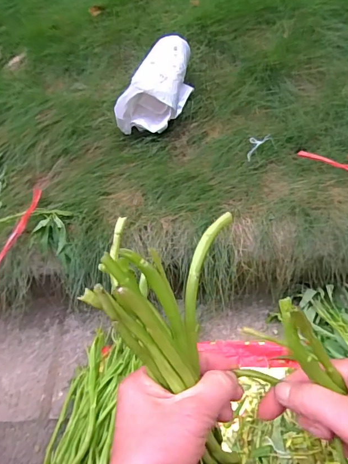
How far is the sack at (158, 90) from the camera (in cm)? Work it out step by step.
Opposite edges: (186, 41), (125, 134)
Actual size ≈ 29.2 cm
Apparent size = √((186 − 125)² + (134 − 41)²) = 111 px
Focal length ≈ 400 px
Depth = focal length × actual size ÷ apparent size = 400 × 29.2 ÷ 111 = 105.2 cm
